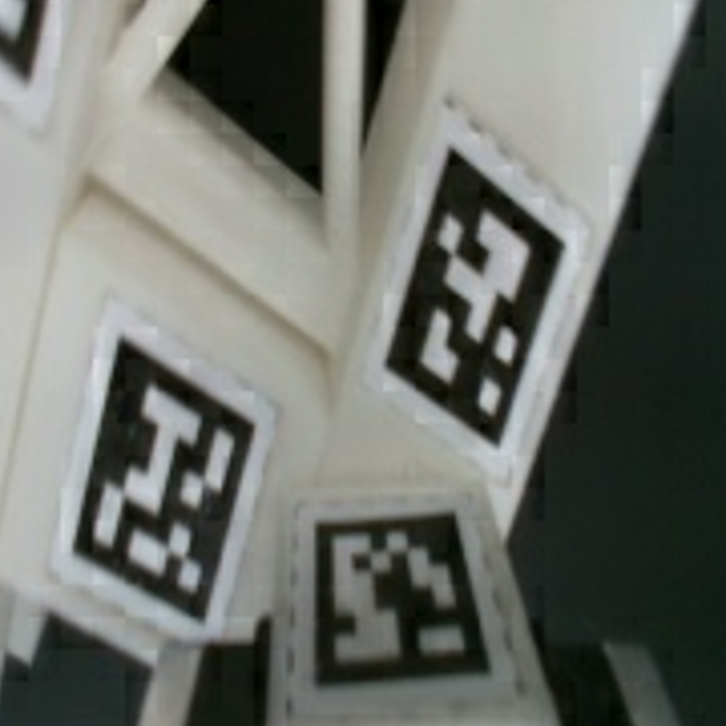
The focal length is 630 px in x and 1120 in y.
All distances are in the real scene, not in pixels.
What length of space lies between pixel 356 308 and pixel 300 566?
30 mm

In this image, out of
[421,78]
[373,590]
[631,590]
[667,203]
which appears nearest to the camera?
[373,590]

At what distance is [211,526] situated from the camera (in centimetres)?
9.3

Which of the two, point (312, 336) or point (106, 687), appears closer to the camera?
point (312, 336)

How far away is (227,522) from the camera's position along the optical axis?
0.093 metres

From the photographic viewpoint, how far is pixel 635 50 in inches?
3.45

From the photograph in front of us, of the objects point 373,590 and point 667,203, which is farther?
point 667,203

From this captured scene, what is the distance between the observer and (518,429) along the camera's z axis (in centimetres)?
9.6

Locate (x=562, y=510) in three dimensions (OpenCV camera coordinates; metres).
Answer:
(0.067, 0.028, 0.214)

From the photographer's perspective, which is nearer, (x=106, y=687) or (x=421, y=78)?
(x=421, y=78)

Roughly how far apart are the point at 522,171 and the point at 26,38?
2.53 inches

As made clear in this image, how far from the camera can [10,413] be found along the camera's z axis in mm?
85

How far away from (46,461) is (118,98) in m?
0.030

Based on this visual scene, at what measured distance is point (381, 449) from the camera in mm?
94

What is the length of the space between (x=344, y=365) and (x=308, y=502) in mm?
20

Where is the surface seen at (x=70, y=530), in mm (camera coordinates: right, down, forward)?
(-41, 13, 90)

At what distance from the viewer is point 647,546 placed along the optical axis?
222 millimetres

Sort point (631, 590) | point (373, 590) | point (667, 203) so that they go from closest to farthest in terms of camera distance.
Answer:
point (373, 590) < point (667, 203) < point (631, 590)

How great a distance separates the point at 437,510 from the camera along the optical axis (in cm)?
7.5

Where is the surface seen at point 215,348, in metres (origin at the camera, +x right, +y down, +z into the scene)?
(-0.020, -0.001, 0.088)

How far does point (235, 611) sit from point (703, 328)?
0.175 meters

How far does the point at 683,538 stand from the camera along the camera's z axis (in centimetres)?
22.4

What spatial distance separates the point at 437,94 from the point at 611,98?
25 mm
